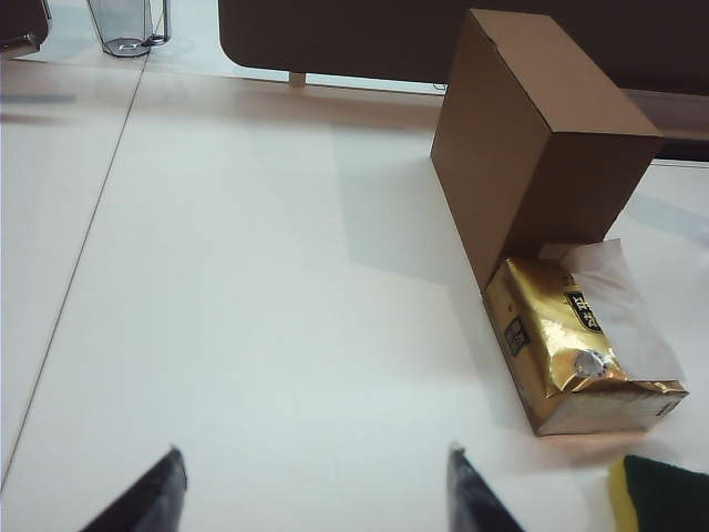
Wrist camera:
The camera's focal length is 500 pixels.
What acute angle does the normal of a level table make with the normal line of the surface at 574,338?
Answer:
around 13 degrees
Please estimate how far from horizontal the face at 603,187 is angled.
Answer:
around 90 degrees
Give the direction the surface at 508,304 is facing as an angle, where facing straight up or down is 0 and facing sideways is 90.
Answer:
around 85 degrees
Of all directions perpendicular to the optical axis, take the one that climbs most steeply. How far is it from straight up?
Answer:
around 44 degrees
